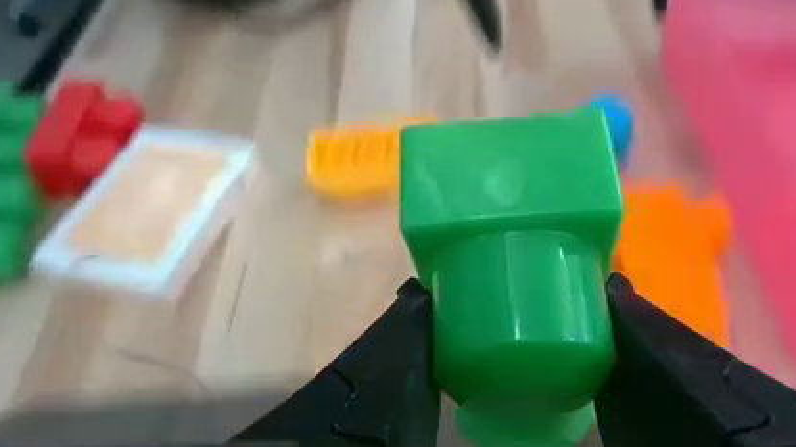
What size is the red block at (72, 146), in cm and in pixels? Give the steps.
Physical size ≈ 6.0 cm
Endpoints: (42, 192), (106, 96)
Apparent size = √((106 − 42)² + (192 − 96)²) = 115 px
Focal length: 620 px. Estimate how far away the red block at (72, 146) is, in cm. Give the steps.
Depth = focal length × physical size / apparent size = 620 × 6.0 / 115 = 32.3 cm
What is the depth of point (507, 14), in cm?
42.8
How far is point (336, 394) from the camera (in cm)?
6.8
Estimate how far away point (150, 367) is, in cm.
25.7
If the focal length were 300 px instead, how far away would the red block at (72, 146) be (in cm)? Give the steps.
Depth = focal length × physical size / apparent size = 300 × 6.0 / 115 = 15.7 cm
